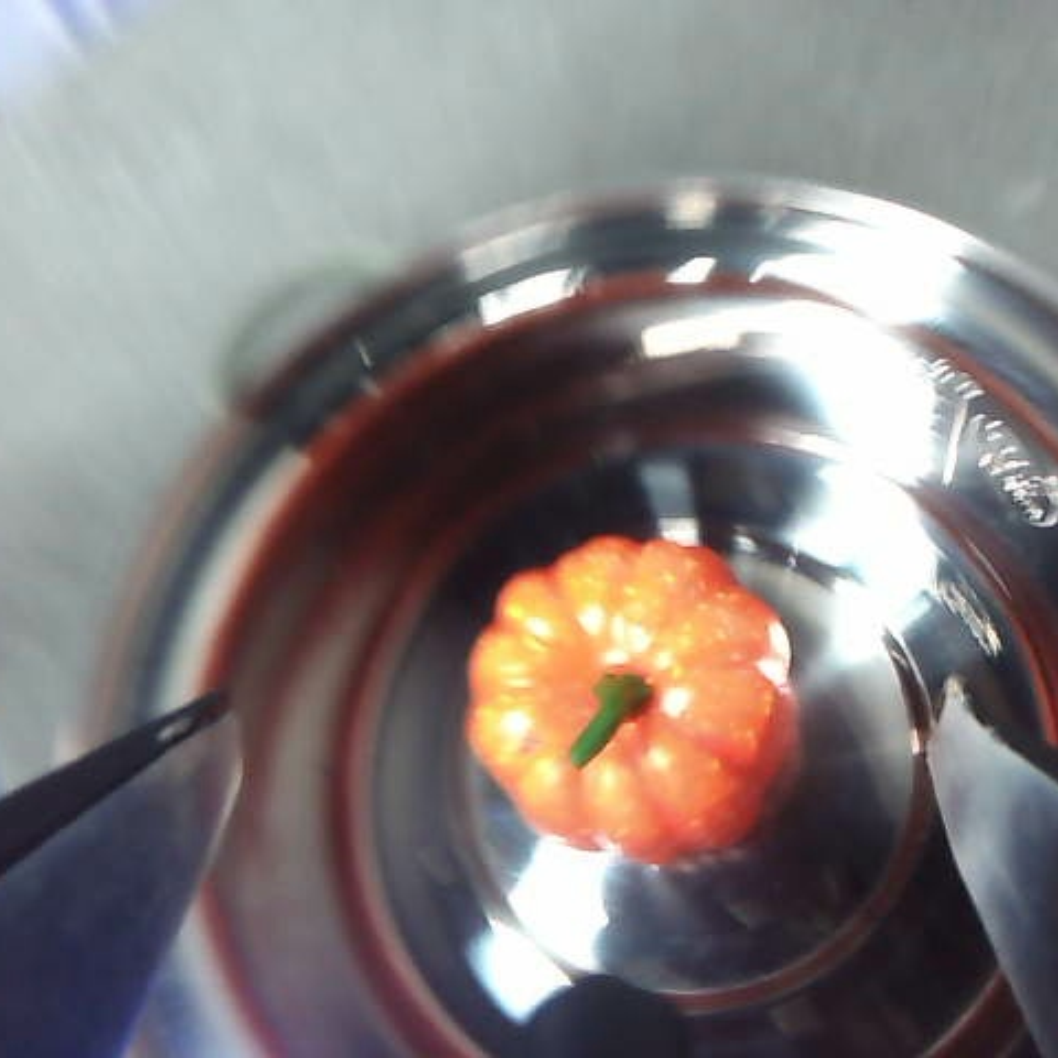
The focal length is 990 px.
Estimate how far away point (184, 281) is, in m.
0.463
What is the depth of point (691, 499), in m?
0.296
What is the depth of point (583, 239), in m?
0.232
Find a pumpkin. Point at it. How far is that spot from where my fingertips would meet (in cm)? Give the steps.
Where the fingertips would meet: pixel (587, 717), depth: about 13.4 cm
Pumpkin: pixel (631, 695), depth: about 21.5 cm
Forward = object depth - fingertip depth = 21.5 - 13.4 = 8.1 cm
Right of the fingertips: about 0.9 cm
Down from the fingertips: about 1.1 cm
Straight-line distance = sqrt(forward^2 + right^2 + down^2) = sqrt(8.1^2 + 0.9^2 + 1.1^2) = 8.2 cm
